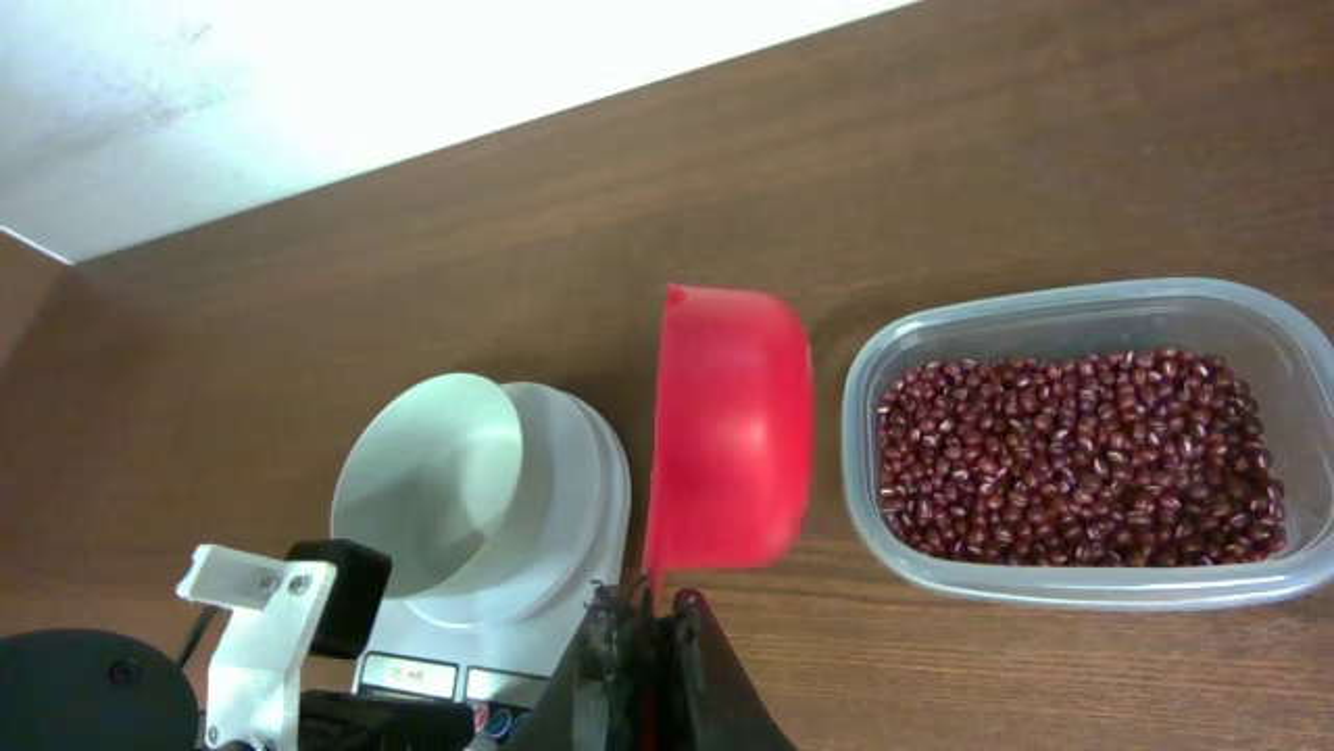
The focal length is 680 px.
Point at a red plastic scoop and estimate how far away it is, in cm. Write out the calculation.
Location: (734, 445)
Edges: (724, 567), (744, 290)
Span in the image = sqrt((744 - 724)^2 + (567 - 290)^2) = 278 px
Physical span: about 4.3 cm
Distance = focal length * physical span / span in the image = 680 * 4.3 / 278 = 10.5 cm
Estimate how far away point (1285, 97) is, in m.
0.34
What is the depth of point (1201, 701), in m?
0.25
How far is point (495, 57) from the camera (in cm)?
56.1
